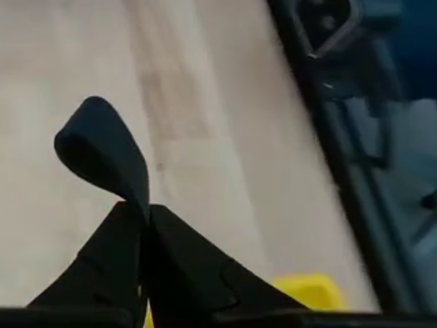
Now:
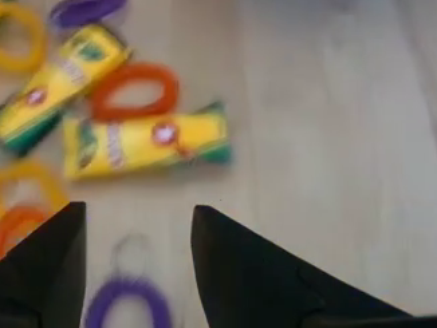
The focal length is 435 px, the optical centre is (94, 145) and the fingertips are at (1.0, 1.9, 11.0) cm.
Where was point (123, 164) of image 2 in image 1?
out of view
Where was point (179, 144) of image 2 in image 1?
out of view
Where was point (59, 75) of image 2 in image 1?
out of view
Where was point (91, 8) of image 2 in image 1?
out of view
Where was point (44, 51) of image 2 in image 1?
out of view
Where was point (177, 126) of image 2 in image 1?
out of view
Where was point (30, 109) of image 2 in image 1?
out of view
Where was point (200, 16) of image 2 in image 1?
out of view
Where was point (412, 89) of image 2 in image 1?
[123, 46]
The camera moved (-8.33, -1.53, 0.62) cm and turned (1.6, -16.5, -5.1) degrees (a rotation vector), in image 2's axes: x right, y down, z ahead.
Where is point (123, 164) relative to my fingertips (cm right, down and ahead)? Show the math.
In image 1: out of view, so can't triangulate
Estimated depth ≈ 24.6 cm
Right of the camera = (x - centre x) × depth / focal length = (123 - 94) × 24.6 / 435 = 1.6 cm
Down from the camera = (y - centre y) × depth / focal length = (164 - 145) × 24.6 / 435 = 1.1 cm
From the fingertips = (right, down, depth) - fingertips = (1.6, 1.1, 24.6) - (1.0, 1.9, 11.0) = (0.6, -0.8, 13.6) cm
Between the fingers? no
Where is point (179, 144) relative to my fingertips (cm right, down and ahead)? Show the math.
In image 1: out of view, so can't triangulate
Estimated depth ≈ 23.6 cm
Right of the camera = (x - centre x) × depth / focal length = (179 - 94) × 23.6 / 435 = 4.6 cm
Down from the camera = (y - centre y) × depth / focal length = (144 - 145) × 23.6 / 435 = -0.1 cm
From the fingertips = (right, down, depth) - fingertips = (4.6, -0.1, 23.6) - (1.0, 1.9, 11.0) = (3.6, -2.0, 12.6) cm
Between the fingers? no
